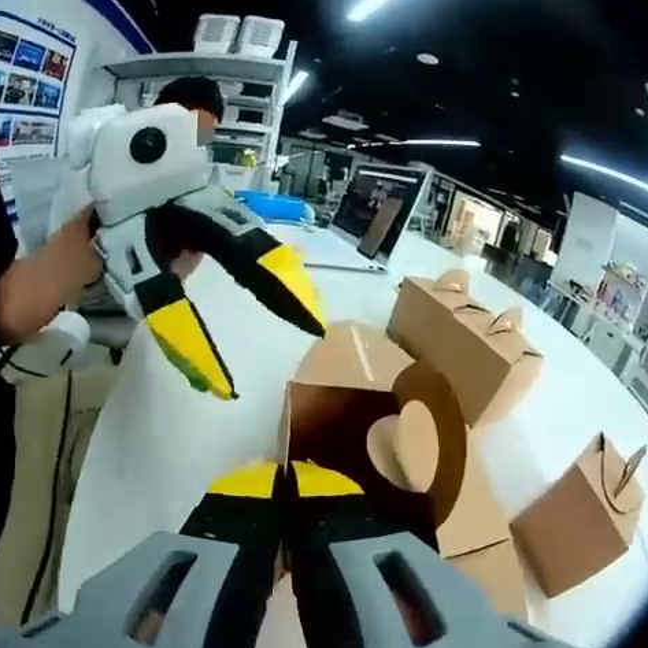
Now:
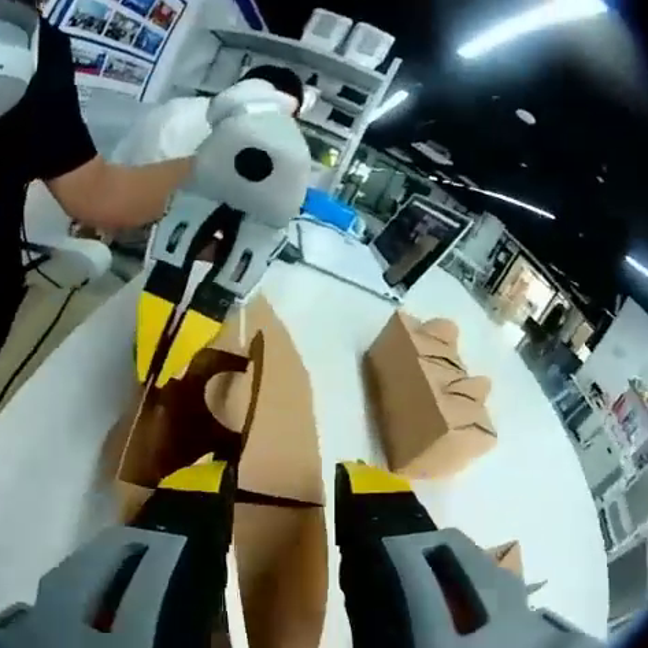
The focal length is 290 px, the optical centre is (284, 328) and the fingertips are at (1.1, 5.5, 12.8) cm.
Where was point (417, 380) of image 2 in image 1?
[461, 333]
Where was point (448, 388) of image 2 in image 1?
[491, 329]
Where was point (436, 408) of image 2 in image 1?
[492, 351]
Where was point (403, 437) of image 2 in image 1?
[465, 389]
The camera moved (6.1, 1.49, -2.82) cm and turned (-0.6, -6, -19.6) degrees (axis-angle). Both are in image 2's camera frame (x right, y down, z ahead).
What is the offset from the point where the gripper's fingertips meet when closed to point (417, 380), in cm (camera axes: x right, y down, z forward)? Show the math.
In image 1: (461, 333)
Lens distortion: too large to triangulate
Estimated depth ≈ 26.9 cm
Right of the camera ≈ 13.4 cm
Down from the camera ≈ 5.3 cm
Offset = (right, down, depth) - fingertips = (13.4, 5.3, 26.9) - (1.1, 5.5, 12.8) = (12.3, -0.2, 14.1) cm
Between the fingers? no
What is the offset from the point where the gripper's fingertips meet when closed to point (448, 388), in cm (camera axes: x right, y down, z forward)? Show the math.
In image 1: (491, 329)
Lens distortion: too large to triangulate
Estimated depth ≈ 24.4 cm
Right of the camera ≈ 15.9 cm
Down from the camera ≈ 5.8 cm
Offset = (right, down, depth) - fingertips = (15.9, 5.8, 24.4) - (1.1, 5.5, 12.8) = (14.8, 0.3, 11.6) cm
Between the fingers? no
